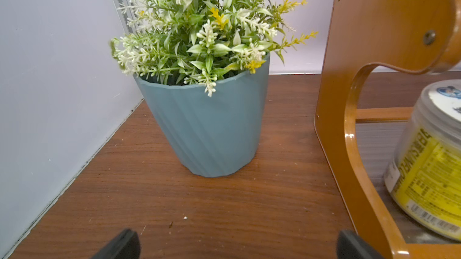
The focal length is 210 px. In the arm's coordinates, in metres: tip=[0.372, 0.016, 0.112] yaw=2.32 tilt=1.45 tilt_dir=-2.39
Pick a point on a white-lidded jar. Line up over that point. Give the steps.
White-lidded jar: at (455, 176)
Spot straight below the gripper: below the picture
Gap right in the picture: about 0.148 m
Gap up in the picture: about 0.043 m
Picture right, in the arm's axes = (cos(yaw), sin(yaw)) = (cos(2.32), sin(2.32)) = (-0.681, 0.732)
Picture up, in the arm's axes = (-sin(yaw), cos(yaw)) = (-0.732, -0.681)
Move = gap right * picture right + gap up * picture up = 0.148 * (-0.681, 0.732) + 0.043 * (-0.732, -0.681) = (-0.132, 0.079) m
Target = tip + move = (0.372, 0.016) + (-0.132, 0.079) = (0.240, 0.095) m
Length of the move = sqrt((-0.132)^2 + 0.079^2) = 0.154 m
Lined up before moving (within 0.02 m)? 0.154 >= 0.02, so no
